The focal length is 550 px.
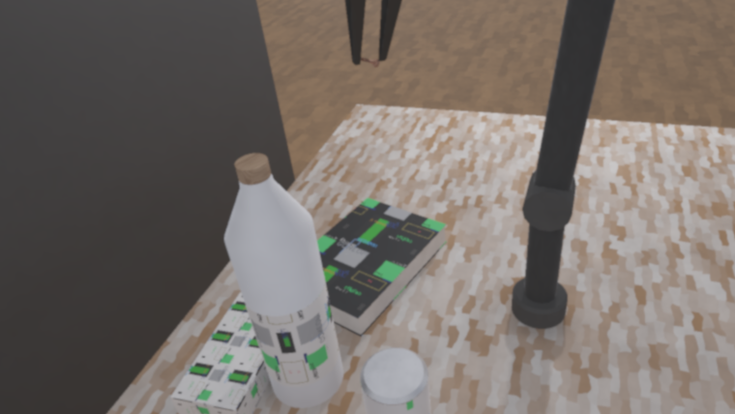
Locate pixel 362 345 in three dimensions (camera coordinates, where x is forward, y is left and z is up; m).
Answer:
(0.720, 0.007, -0.180)

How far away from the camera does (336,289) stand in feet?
2.492

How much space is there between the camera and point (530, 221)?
0.621 meters

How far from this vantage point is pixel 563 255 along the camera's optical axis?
81.5cm

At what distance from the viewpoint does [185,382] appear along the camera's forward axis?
65.6 cm

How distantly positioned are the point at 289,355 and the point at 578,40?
42.9 cm

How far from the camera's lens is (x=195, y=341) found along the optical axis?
75.8 centimetres

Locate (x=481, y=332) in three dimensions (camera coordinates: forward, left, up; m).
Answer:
(0.716, -0.148, -0.163)

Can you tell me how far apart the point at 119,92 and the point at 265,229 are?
0.554 m

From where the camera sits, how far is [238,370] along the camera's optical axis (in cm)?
66.1

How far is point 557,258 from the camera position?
65.9cm

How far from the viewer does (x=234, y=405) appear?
622 millimetres

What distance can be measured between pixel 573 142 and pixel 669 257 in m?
0.350

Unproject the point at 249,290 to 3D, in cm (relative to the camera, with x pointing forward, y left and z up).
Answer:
(55.3, 11.6, -8.3)

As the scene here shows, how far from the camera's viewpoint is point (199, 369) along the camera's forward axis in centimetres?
66.9

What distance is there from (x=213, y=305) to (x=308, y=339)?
271 mm

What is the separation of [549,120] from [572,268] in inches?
12.29

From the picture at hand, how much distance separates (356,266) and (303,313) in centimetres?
22.8
